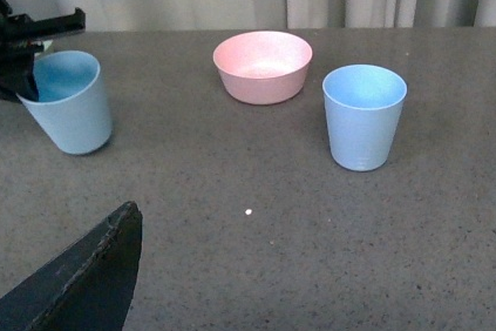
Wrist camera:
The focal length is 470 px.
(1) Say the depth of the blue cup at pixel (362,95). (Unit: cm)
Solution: Its depth is about 47.3 cm.
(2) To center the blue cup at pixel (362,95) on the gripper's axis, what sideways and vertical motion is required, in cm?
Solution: Move 6.0 cm to the right and 15.6 cm down.
